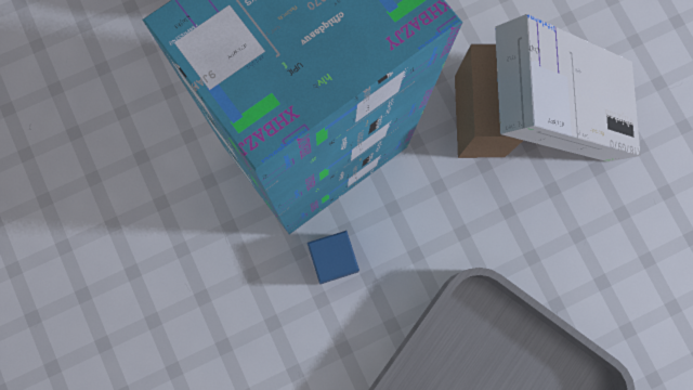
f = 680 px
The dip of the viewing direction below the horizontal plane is 80 degrees.
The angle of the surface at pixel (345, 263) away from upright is 90 degrees.
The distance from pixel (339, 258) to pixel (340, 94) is 18 cm.
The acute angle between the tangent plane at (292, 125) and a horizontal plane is 0 degrees.
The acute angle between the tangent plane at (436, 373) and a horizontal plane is 0 degrees.
